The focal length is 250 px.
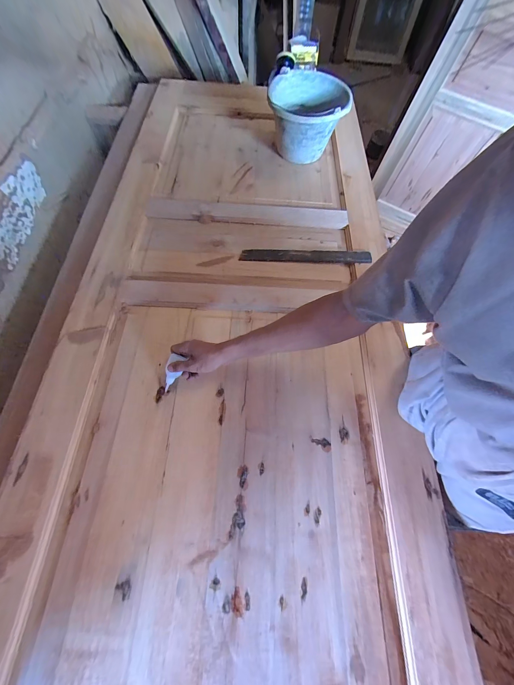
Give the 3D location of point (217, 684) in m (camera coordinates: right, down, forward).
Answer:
(-0.059, 0.508, 0.368)

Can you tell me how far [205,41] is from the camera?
4.105 ft

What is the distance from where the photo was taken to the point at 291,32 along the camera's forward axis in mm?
1389

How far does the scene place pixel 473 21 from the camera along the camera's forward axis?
1.158 meters

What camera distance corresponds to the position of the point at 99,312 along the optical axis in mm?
606

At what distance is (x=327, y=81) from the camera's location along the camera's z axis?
0.817 metres

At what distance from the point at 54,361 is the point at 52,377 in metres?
0.037

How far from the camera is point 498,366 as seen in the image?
0.249 metres

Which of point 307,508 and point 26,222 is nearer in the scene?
point 307,508

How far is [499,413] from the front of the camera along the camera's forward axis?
292 millimetres

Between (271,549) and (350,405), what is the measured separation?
0.308 m

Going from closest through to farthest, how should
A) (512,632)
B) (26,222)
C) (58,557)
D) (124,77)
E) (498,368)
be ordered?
(498,368) → (58,557) → (26,222) → (512,632) → (124,77)

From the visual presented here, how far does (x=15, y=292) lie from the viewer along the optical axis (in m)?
0.724

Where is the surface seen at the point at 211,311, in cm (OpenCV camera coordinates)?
(-11.5, -7.7, 62.2)

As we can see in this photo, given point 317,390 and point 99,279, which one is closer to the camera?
point 317,390

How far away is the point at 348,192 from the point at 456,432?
768 millimetres

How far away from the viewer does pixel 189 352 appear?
496 mm

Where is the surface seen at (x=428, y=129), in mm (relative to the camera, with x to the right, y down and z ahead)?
(1016, -1260, 1467)

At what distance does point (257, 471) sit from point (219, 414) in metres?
0.132

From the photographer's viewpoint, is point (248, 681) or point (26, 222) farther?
point (26, 222)

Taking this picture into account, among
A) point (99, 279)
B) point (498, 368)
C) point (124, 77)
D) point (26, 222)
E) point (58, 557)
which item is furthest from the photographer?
point (124, 77)

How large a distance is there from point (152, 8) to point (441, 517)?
7.517 ft

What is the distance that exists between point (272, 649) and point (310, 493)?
0.733 feet
